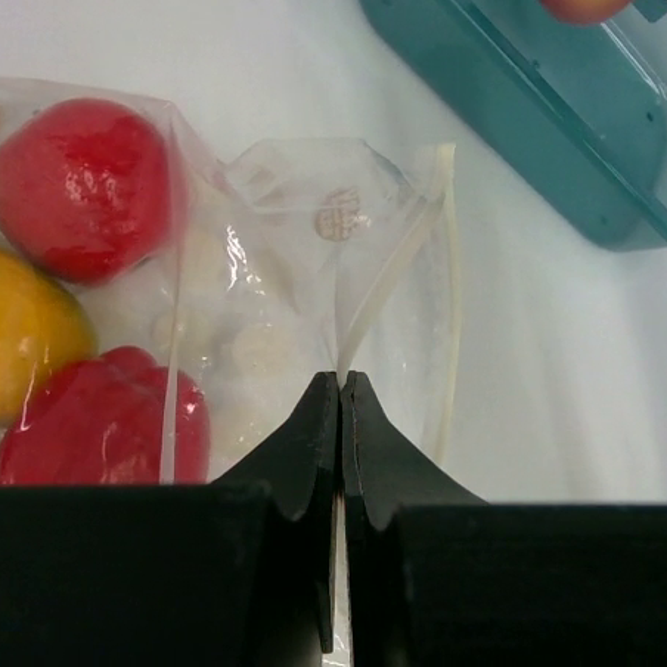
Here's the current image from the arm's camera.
Question: As seen in the frame, should the red tomato near <81, 188> be carried up or down to reach the red pepper?
Answer: down

Question: answer left or right: which way must the red tomato near <81, 188> move to be horizontally centred in the image?
Answer: right

Question: To be centred horizontally in the shot, must the red pepper move to the right or to the left?
Answer: right

Question: The red tomato near <81, 188> narrower than 10 centimetres?
Answer: yes

